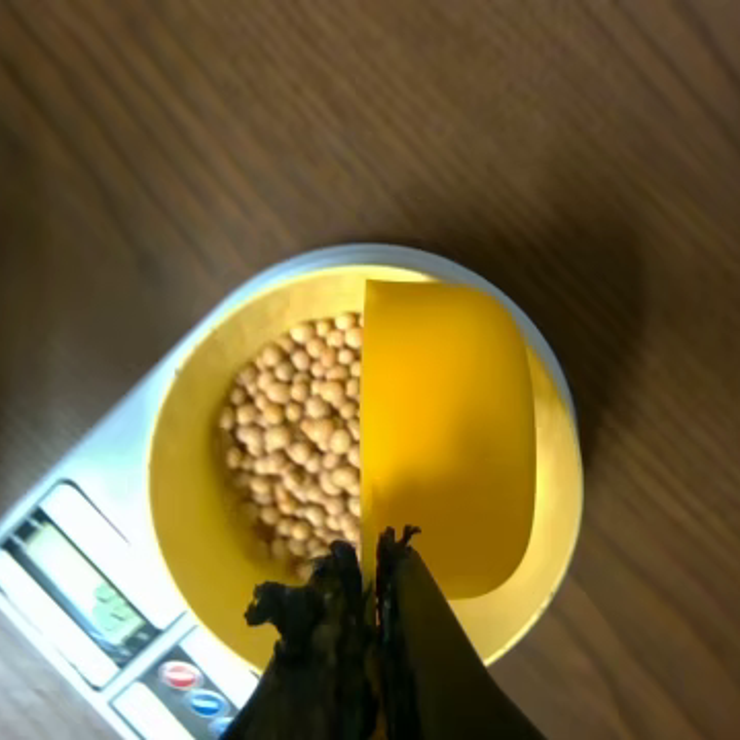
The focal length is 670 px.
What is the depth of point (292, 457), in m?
0.21
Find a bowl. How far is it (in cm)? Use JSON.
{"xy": [216, 556], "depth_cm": 20.0}
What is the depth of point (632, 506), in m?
0.26
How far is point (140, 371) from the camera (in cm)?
26.4
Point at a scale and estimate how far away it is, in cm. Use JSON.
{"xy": [70, 572], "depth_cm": 25.1}
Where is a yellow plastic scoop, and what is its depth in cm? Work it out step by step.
Pixel: (445, 366)
Endpoints: (362, 439), (533, 439)
Apparent size = 533 − 362 = 171 px
Physical size ≈ 3.1 cm
Depth = focal length × physical size / apparent size = 670 × 3.1 / 171 = 12.1 cm
